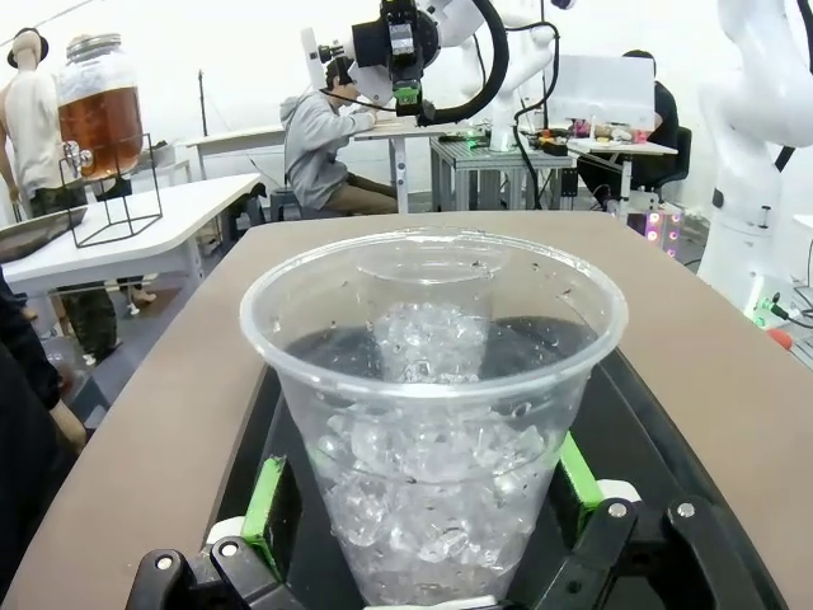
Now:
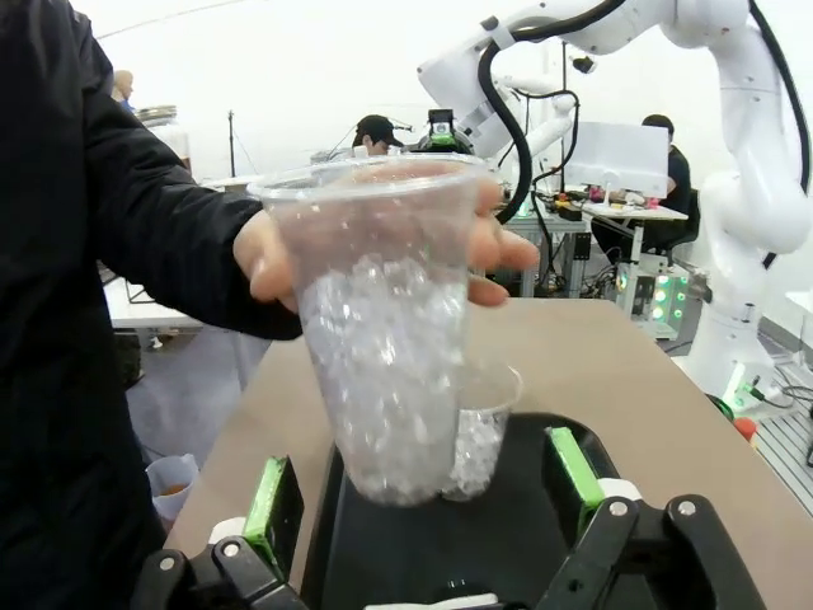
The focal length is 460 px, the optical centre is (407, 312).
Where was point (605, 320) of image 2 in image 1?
[605, 231]
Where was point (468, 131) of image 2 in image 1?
[431, 9]
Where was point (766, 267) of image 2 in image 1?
[779, 169]
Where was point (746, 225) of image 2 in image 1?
[756, 116]
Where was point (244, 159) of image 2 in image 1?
[216, 117]
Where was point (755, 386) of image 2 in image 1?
[776, 304]
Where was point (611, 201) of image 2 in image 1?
[597, 135]
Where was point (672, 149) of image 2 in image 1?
[657, 84]
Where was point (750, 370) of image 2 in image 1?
[769, 285]
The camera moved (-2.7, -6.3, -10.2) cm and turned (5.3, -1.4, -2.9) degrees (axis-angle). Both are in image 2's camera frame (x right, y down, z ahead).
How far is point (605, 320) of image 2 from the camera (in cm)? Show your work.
Same point in image 1: (605, 231)
Lens distortion: too large to triangulate
Depth by eye ≈ 73.1 cm
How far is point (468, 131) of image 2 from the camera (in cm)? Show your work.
Same point in image 1: (431, 9)
Lens distortion: too large to triangulate
Depth by eye ≈ 59.5 cm
